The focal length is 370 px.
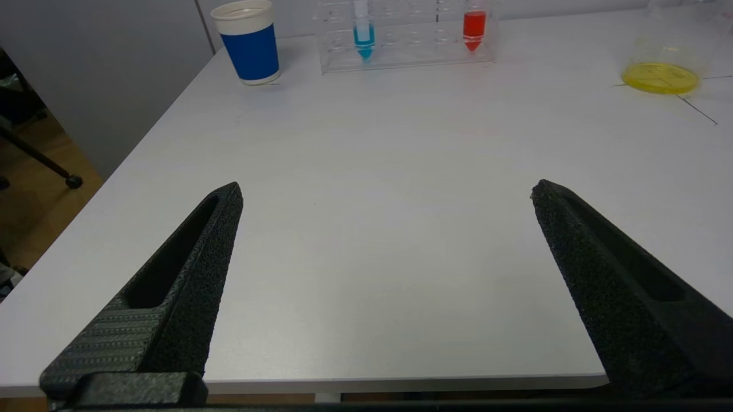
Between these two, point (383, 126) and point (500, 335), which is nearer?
point (500, 335)

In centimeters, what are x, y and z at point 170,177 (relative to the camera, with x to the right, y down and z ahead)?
(-19.2, -2.6, 36.6)

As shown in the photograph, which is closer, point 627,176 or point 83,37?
point 627,176

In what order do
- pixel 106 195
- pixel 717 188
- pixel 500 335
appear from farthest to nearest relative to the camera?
pixel 106 195 → pixel 717 188 → pixel 500 335

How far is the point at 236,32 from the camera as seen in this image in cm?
46.6

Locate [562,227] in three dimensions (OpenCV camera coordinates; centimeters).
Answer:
(5.5, 0.7, 10.1)

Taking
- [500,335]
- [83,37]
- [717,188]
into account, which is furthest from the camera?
[83,37]

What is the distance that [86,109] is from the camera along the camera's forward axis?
33.66 inches

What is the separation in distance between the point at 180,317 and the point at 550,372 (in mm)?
198

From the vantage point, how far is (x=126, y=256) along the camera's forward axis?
29.3cm

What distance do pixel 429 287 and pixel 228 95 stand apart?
1.276ft

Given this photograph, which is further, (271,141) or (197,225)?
(271,141)

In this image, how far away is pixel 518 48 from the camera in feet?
1.70

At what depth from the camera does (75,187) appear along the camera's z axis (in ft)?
5.88

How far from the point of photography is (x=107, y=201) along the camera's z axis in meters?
0.35

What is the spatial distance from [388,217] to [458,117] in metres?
0.17

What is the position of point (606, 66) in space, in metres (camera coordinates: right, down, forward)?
(0.304, -0.172, 0.457)

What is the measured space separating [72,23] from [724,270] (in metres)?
1.01

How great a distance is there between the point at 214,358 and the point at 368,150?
0.747ft

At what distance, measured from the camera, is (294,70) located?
20.81 inches

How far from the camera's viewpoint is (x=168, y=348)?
7.1 cm

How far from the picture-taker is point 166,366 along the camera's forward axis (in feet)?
0.23
